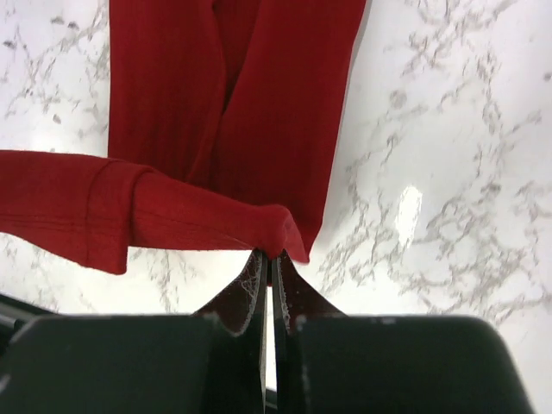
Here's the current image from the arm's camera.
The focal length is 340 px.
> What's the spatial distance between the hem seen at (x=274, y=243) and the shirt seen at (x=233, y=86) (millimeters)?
roughly 176 mm
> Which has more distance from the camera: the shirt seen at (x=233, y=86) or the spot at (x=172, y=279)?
The spot at (x=172, y=279) is further away.
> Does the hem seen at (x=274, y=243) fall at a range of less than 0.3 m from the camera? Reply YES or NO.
YES.
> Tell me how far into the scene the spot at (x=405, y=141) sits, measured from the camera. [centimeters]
25.8 cm or so.
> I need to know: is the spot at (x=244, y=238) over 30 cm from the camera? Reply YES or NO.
NO.
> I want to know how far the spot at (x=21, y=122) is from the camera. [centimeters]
Depth: 34.9 cm.
